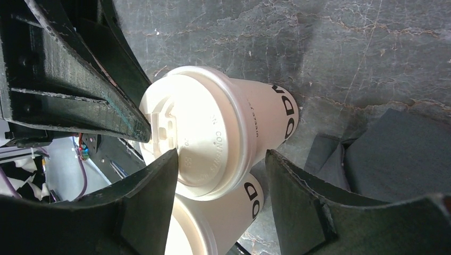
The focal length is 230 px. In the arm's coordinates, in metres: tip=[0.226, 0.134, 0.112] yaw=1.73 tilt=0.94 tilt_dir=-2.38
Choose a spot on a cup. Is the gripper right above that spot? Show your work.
Cup: at (219, 117)
Where the gripper would land: (221, 154)
Offset right in the picture ≈ 0.013 m
Offset up in the picture ≈ 0.027 m
Picture right, in the arm's axes = (cos(yaw), sin(yaw)) = (cos(1.73), sin(1.73)) = (-0.159, 0.987)
Picture up, in the arm's axes = (-sin(yaw), cos(yaw)) = (-0.987, -0.159)
Move = offset right × picture right + offset up × picture up = 0.013 × (-0.159, 0.987) + 0.027 × (-0.987, -0.159) = (-0.029, 0.009) m
Target = tip + move = (0.226, 0.134) + (-0.029, 0.009) = (0.197, 0.143) m
Distance to move = √((-0.029)² + 0.009²) = 0.030 m
Lined up (within 0.02 m)? 0.030 ≥ 0.02, so no
